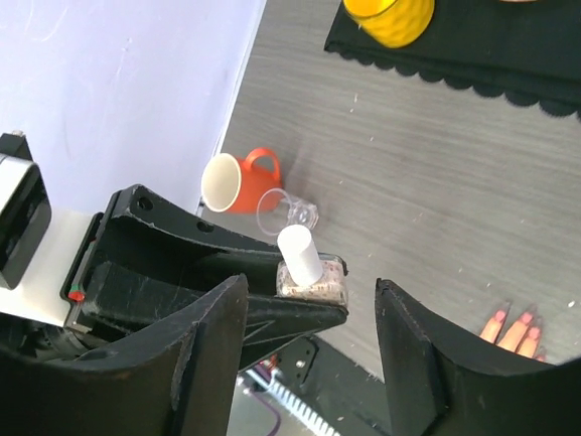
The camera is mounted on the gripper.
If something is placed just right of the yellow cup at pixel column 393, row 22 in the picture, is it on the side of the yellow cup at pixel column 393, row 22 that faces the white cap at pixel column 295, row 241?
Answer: no
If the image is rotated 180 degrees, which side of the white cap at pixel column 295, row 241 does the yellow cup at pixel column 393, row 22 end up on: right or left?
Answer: left
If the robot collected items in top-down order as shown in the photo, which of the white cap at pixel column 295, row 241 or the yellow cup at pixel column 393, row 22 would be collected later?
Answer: the white cap
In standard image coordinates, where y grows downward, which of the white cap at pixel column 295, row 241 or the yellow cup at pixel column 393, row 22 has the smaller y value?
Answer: the yellow cup
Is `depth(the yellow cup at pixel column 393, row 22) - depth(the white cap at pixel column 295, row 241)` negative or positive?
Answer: positive
